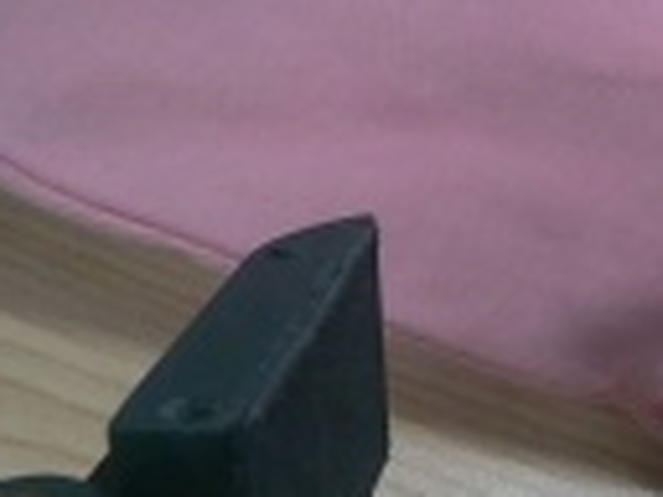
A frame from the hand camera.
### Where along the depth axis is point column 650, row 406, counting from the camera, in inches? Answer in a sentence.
I'd estimate 4.4 in.

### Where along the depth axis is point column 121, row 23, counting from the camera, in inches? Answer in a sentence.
I'd estimate 7.2 in.

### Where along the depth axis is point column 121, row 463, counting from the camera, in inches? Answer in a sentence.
I'd estimate 2.9 in.

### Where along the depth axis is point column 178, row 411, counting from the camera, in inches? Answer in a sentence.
I'd estimate 2.9 in.

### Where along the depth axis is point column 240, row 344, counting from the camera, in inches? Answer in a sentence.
I'd estimate 3.3 in.

